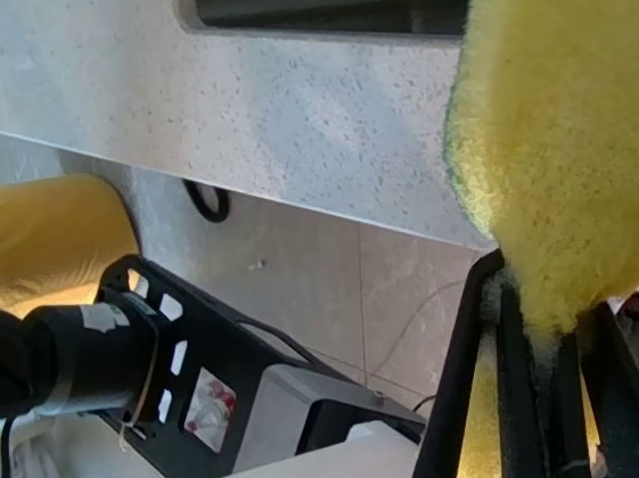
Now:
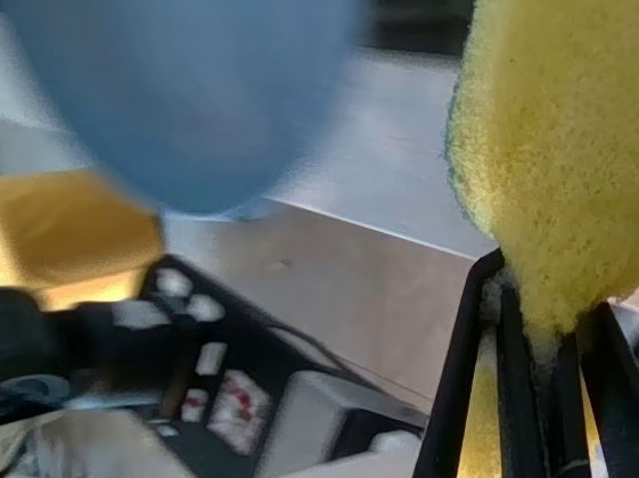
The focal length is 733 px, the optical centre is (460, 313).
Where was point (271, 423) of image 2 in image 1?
[244, 421]
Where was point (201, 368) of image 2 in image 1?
[173, 368]
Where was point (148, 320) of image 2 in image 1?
[114, 321]
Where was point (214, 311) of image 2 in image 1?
[182, 309]
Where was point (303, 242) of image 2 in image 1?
[281, 241]
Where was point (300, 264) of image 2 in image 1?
[278, 263]
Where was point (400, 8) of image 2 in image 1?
out of view
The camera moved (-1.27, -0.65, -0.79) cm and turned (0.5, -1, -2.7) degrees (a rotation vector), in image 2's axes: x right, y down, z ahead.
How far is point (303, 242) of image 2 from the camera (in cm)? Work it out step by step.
In image 1: (281, 241)
Lens distortion: small
With the camera's turn undone = (281, 241) rotated by (-0.5, 1, 2.7) degrees = (298, 240)
Disparity in x = 298 - 303 = -5 px, too small to triangulate
Depth by eye: about 183.8 cm
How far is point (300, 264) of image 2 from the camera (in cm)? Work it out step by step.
In image 1: (278, 263)
Lens distortion: small
With the camera's turn undone = (278, 263) rotated by (-0.5, 1, 2.7) degrees = (294, 261)
Disparity in x = 294 - 300 = -6 px, too small to triangulate
Depth by eye: about 186.3 cm
